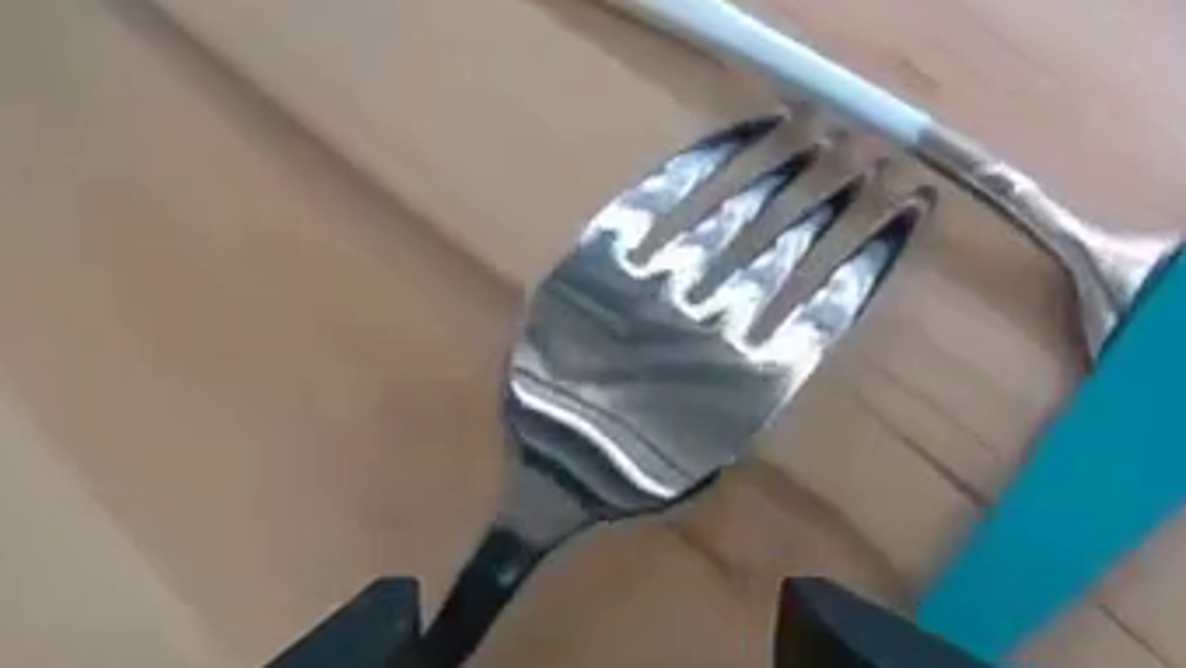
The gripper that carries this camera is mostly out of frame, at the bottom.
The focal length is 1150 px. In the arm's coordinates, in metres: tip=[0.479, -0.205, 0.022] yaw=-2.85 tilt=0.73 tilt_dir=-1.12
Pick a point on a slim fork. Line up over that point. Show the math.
Slim fork: pixel (676, 340)
Going straight down, the gripper lands at: (637, 663)
Gap right in the image ≈ 0.006 m
Gap up in the image ≈ 0.028 m
Image right, in the arm's axes = (cos(yaw), sin(yaw)) = (cos(-2.85), sin(-2.85)) = (-0.958, -0.287)
Image up, in the arm's axes = (-sin(yaw), cos(yaw)) = (0.287, -0.958)
Move = gap right · image right + gap up · image up = 0.006 · (-0.958, -0.287) + 0.028 · (0.287, -0.958) = (0.002, -0.029) m
Goal = tip + move = (0.479, -0.205) + (0.002, -0.029) = (0.481, -0.234) m
Distance to move = √(0.002² + (-0.029)²) = 0.029 m
Lined up before the move (within 0.02 m)? 0.029 ≥ 0.02, so no
